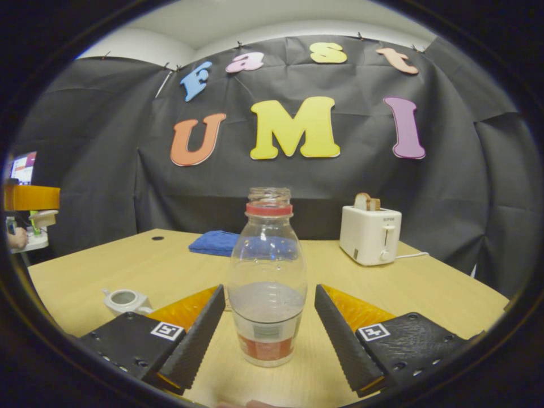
<question>the depth at the point at (149, 210), in centimeters? Number only.</question>
<answer>94.2</answer>
<question>Tell me the distance between the camera and the point at (221, 100). In centimeters, please. Number only.</question>
<answer>80.9</answer>
<question>How far off is the point at (336, 114) from whoever took this picture, in centimeters? Number only.</question>
<answer>62.1</answer>
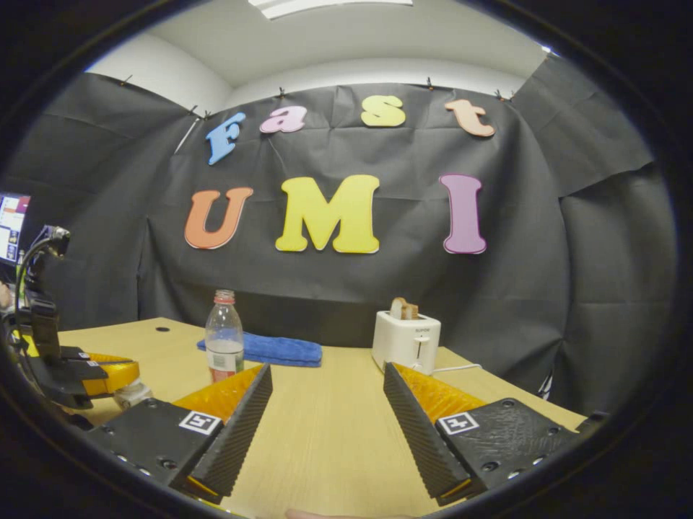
<question>the depth at the point at (302, 172), in centimeters? Number only.</question>
<answer>84.8</answer>
<question>Tell me the distance between the camera and the point at (424, 230). In centimeters, please. Number only.</question>
<answer>70.7</answer>
<question>How far off is the point at (424, 136) from whoever took this picture, in centimeters? Number only.</question>
<answer>77.7</answer>
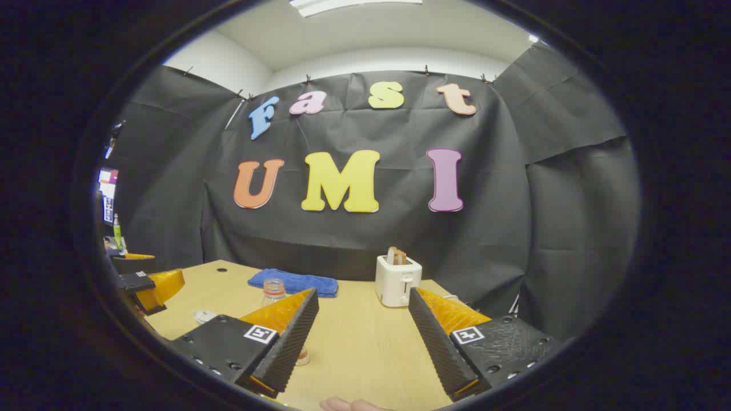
<question>the depth at the point at (287, 226), in centimeters? Number only.</question>
<answer>82.0</answer>
<question>Tell me the distance between the camera and the point at (369, 349). In centimeters, please. Number only.</question>
<answer>29.0</answer>
<question>How far off is the point at (418, 166) from whoever took this picture, in centimeters? Number only.</question>
<answer>74.6</answer>
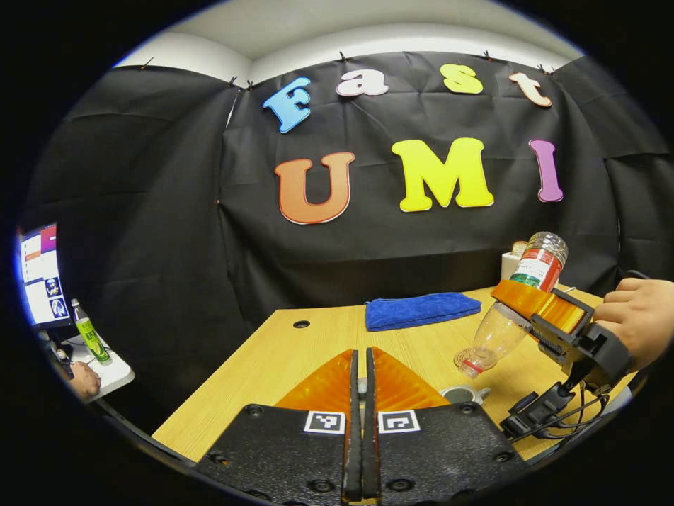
<question>the depth at the point at (384, 263), in centimeters? Number only.</question>
<answer>71.2</answer>
<question>Tell me the distance between the camera and the point at (272, 258). In centimeters, please. Number only.</question>
<answer>79.7</answer>
<question>How far off is the point at (289, 246) from whoever took this picture, in centimeters? Number only.</question>
<answer>77.6</answer>
